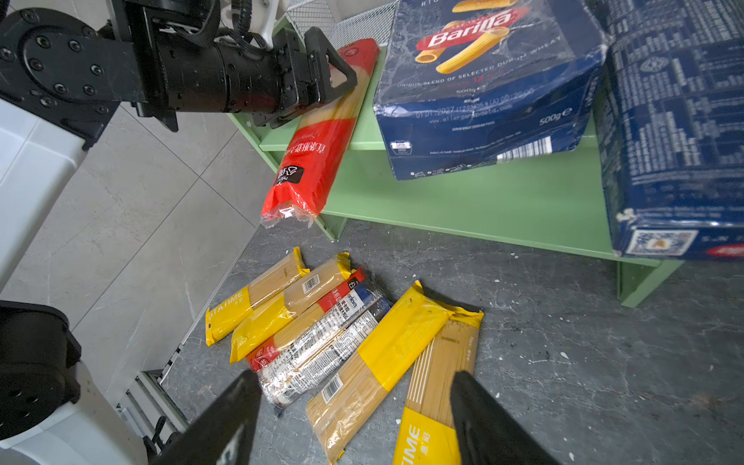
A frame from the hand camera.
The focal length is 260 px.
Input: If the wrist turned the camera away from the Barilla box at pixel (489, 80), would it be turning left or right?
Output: left
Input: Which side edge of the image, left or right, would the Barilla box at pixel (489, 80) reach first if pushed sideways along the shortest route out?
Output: right
